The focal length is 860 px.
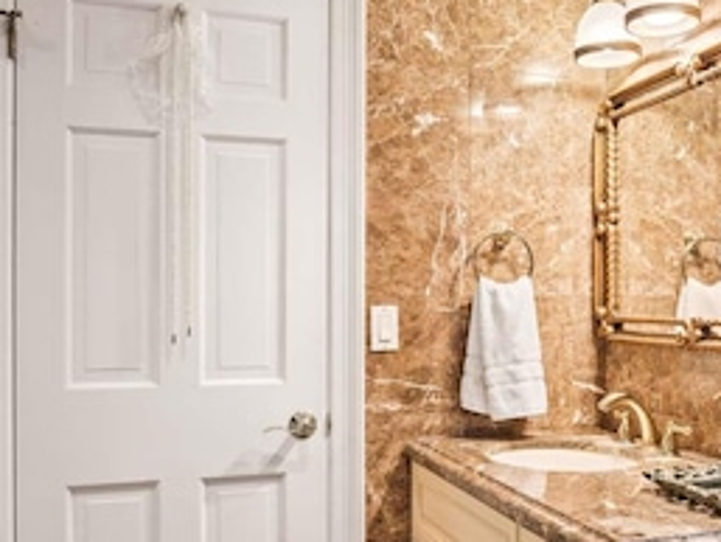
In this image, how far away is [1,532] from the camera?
2134mm

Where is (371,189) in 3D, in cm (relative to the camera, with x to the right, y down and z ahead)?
(4, -21, 235)

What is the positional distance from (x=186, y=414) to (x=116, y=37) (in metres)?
0.94

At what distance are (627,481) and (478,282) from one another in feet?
2.75

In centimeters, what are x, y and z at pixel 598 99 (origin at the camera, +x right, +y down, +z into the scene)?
(71, -50, 250)

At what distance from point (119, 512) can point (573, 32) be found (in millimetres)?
1798

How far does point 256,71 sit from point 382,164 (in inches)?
15.5

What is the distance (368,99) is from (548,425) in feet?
3.39

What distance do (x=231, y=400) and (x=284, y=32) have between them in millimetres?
962

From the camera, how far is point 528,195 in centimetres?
244

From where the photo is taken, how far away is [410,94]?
2.39 meters

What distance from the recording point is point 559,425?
2422mm

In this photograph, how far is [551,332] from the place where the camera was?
2.42 meters

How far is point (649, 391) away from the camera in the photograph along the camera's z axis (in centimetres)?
219

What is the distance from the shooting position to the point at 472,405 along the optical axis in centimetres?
228

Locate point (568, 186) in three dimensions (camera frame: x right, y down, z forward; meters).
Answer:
(0.61, -0.24, 2.46)

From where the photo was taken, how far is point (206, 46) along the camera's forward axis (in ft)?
7.61

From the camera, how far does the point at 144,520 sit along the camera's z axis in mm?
2216
